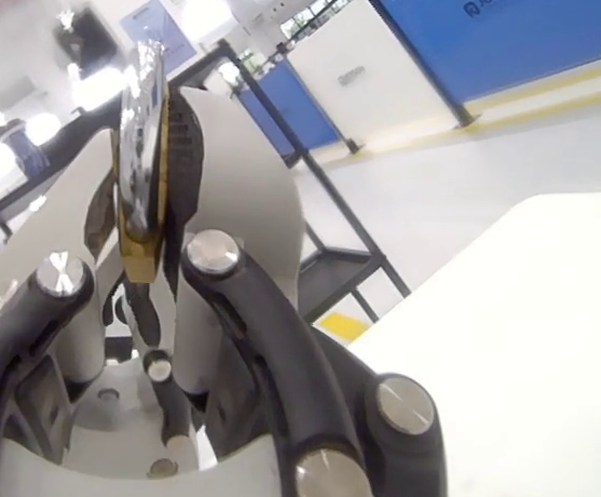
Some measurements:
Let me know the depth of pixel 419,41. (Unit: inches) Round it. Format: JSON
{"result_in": 117}
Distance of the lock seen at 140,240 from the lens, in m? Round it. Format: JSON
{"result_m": 0.11}
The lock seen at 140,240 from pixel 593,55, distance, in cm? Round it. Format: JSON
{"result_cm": 280}
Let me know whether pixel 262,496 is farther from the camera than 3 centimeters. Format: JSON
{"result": true}
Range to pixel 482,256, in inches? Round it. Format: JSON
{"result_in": 27}
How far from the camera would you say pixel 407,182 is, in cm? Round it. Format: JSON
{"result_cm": 318}
